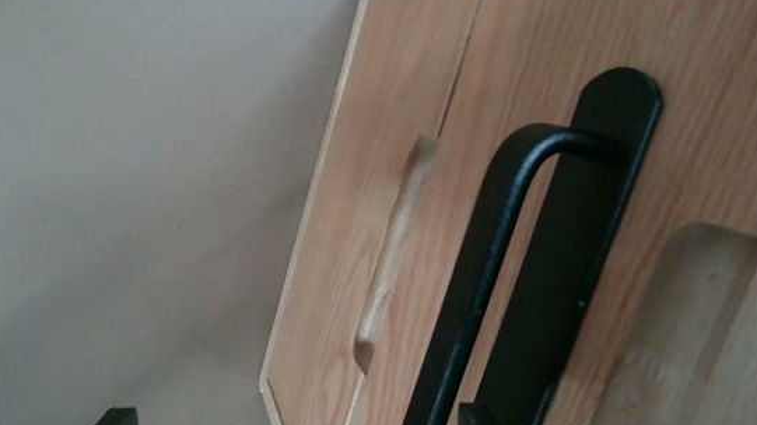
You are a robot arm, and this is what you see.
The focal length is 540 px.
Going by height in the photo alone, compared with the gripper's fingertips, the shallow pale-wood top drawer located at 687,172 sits higher.
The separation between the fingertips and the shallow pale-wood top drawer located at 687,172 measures 125 mm.
